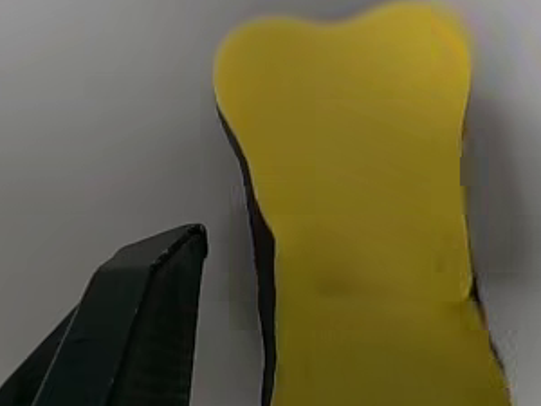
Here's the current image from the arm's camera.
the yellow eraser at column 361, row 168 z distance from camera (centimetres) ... 10
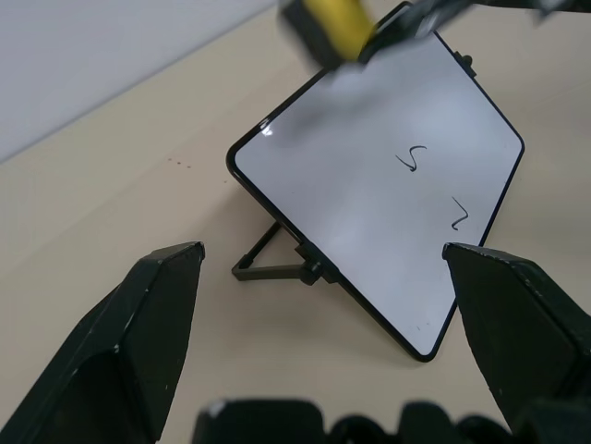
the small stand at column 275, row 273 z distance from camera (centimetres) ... 25
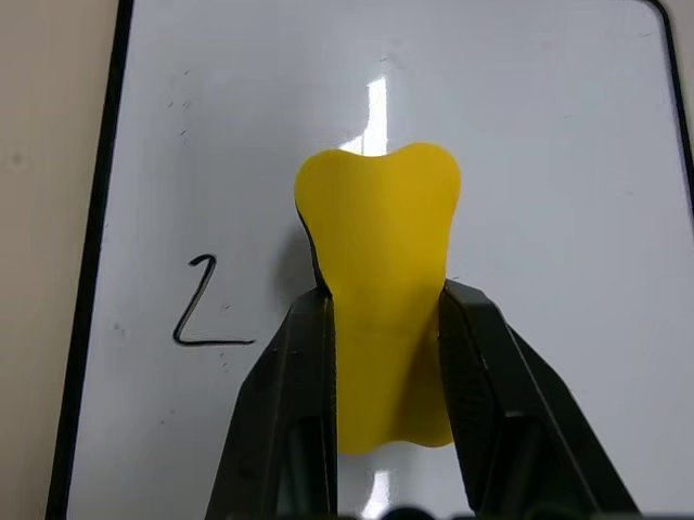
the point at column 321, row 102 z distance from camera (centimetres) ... 14
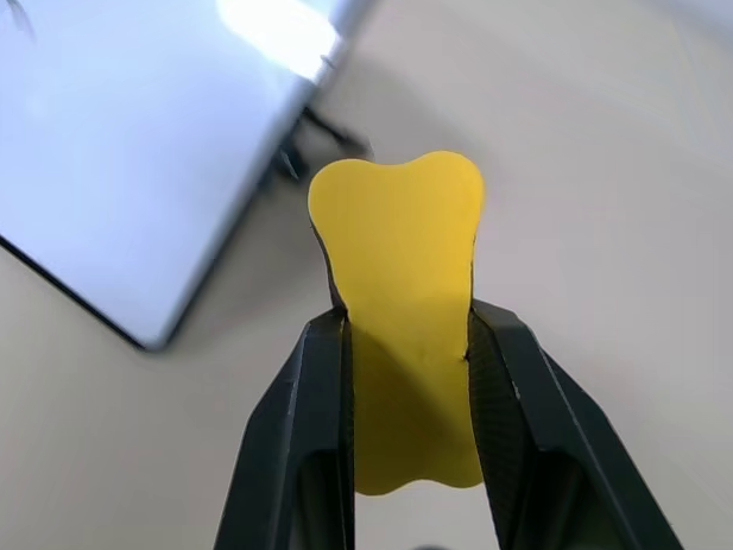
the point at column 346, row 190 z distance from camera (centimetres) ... 9
